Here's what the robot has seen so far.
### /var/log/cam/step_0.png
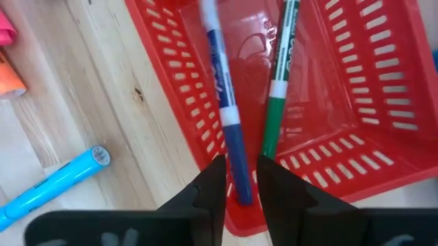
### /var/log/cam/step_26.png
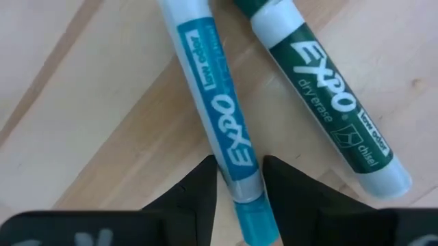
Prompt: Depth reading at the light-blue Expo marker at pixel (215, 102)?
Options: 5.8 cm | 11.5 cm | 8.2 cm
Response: 8.2 cm

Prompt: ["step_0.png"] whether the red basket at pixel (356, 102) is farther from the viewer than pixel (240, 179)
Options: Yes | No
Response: Yes

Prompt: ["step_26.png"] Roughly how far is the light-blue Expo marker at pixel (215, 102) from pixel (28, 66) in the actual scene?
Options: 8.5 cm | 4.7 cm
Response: 8.5 cm

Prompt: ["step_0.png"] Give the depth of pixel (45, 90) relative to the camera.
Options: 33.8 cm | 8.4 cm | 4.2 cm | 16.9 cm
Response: 16.9 cm

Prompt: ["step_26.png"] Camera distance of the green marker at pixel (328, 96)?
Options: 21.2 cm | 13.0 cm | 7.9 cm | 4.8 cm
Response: 7.9 cm

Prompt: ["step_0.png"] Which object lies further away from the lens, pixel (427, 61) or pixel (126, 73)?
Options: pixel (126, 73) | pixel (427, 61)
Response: pixel (126, 73)

